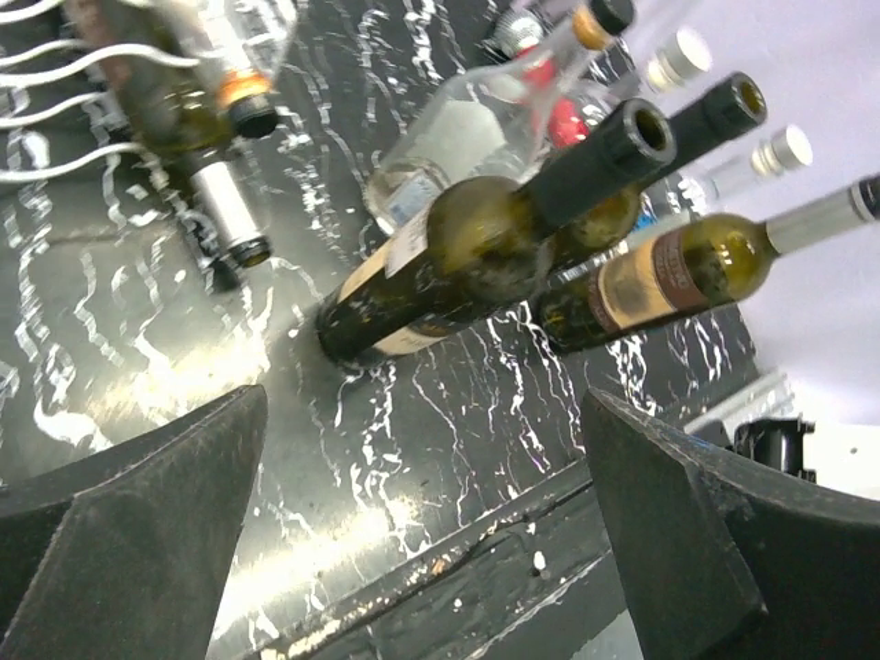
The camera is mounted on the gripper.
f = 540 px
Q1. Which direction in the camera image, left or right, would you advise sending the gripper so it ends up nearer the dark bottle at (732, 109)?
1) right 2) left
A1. 1) right

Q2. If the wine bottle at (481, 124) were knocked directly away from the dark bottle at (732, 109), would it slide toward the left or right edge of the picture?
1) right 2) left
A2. 2) left

